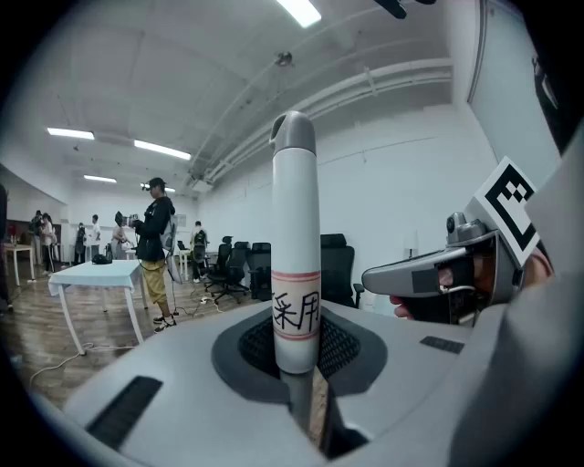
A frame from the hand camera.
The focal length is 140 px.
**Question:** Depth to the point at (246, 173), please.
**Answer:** About 295 cm

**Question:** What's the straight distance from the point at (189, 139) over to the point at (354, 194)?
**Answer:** About 369 cm

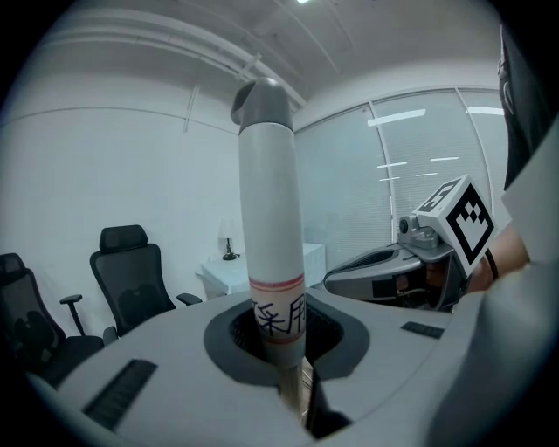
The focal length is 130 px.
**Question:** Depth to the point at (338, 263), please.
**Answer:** About 149 cm

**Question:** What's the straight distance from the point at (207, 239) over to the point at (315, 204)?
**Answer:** About 130 cm

